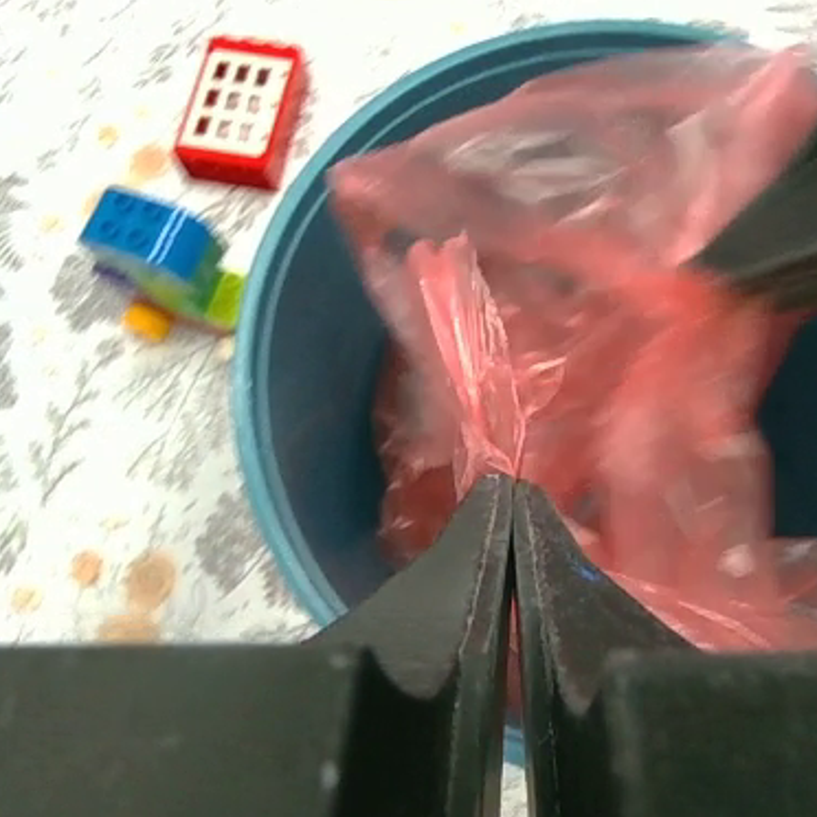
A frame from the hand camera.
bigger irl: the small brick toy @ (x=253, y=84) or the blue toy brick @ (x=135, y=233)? The small brick toy.
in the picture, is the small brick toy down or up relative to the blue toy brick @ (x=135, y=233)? Up.
